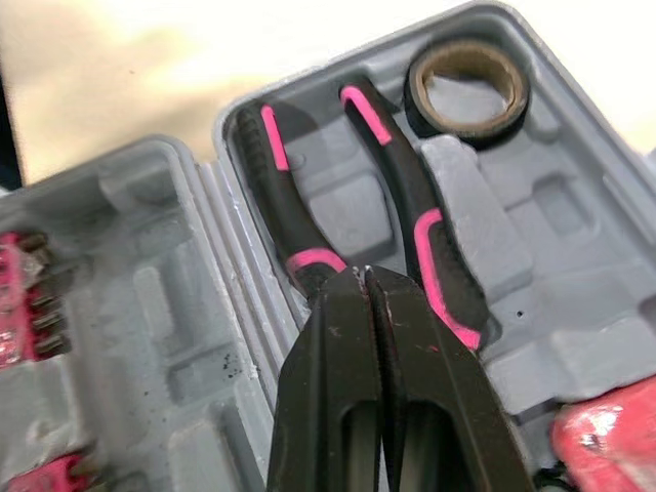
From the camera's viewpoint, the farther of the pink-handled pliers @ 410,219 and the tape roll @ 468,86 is the tape roll.
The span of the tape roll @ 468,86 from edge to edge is 4.2 cm.
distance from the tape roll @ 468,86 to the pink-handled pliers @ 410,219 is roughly 6.0 cm
